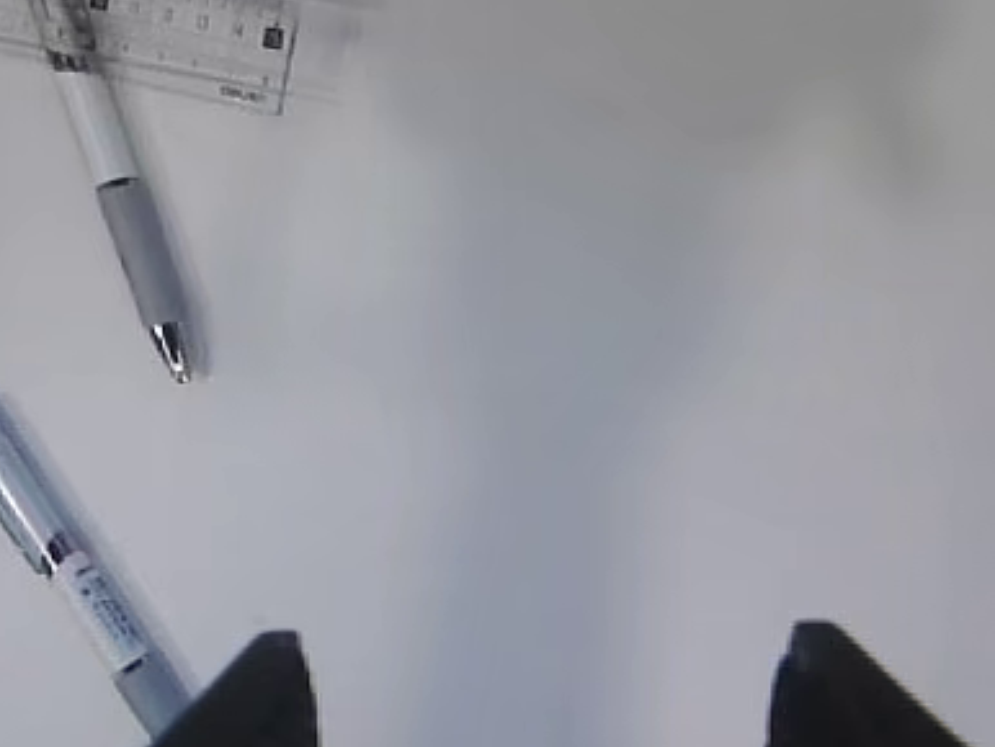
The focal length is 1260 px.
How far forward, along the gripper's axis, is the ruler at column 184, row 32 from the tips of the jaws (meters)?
0.238 m.
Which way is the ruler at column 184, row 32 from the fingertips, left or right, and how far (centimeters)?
8.5 cm to the left, more or less.
